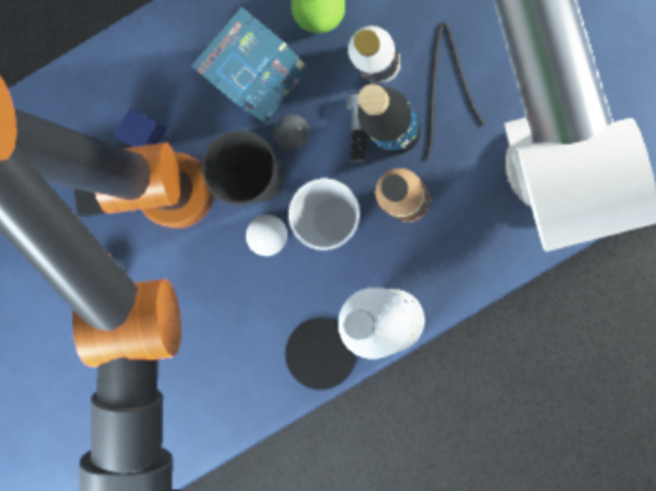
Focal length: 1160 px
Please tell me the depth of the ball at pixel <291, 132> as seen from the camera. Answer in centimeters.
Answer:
143cm.
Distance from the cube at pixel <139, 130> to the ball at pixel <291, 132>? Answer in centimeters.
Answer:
19cm.
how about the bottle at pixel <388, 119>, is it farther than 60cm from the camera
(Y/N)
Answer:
Y.
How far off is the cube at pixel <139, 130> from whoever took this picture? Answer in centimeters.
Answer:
147cm.
